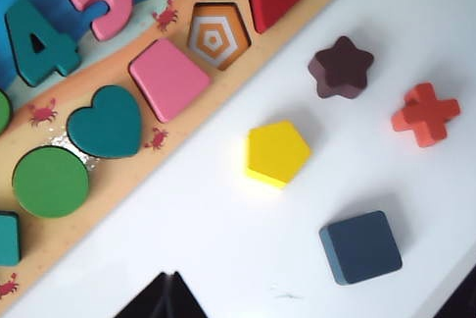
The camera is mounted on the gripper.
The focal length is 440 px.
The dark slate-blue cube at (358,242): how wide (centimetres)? 3.7cm
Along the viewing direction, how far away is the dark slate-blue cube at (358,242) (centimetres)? 24.9cm
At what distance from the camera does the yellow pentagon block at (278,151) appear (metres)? 0.254m
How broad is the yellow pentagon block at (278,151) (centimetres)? 3.8cm
